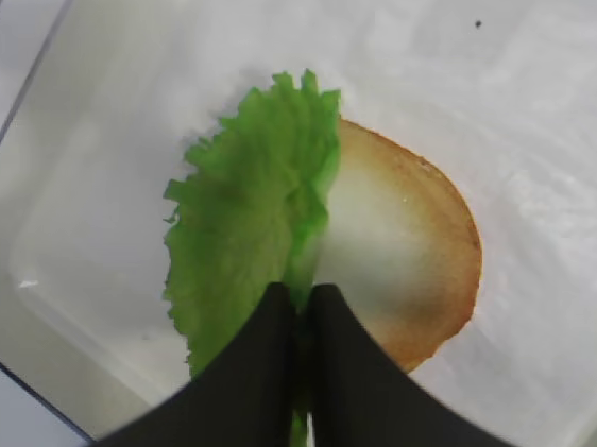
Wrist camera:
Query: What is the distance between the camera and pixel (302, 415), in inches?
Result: That's 4.4 inches.
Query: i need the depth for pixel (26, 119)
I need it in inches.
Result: 7.9 inches from the camera.
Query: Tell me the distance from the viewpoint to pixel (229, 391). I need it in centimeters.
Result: The camera is 7.4 centimeters from pixel (229, 391).
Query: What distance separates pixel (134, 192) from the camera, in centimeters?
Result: I'd say 21.5 centimeters.
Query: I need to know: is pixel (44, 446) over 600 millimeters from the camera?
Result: no
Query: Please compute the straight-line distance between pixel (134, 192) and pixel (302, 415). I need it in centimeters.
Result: Best guess: 13.5 centimeters.
